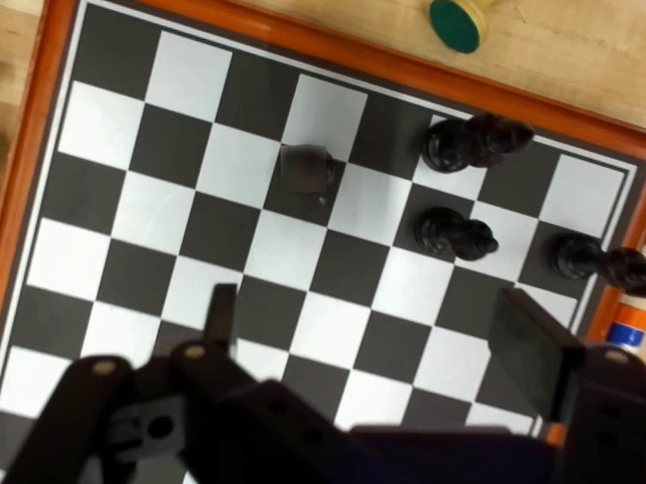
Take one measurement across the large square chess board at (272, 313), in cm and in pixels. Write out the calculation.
True size ≈ 30.1 cm
Endpoints: (20, 245), (506, 376)
Size in the image = √((506 − 20)² + (376 − 245)²) = 503 px
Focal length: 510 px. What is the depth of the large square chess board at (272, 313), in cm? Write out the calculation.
Distance from the camera = focal length × true size / size in the image = 510 × 30.1 / 503 = 30.5 cm
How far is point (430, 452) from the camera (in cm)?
8.9
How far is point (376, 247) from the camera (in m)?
0.303
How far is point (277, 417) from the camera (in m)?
0.088
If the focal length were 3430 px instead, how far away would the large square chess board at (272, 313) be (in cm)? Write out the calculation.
Distance from the camera = focal length × true size / size in the image = 3430 × 30.1 / 503 = 205.3 cm
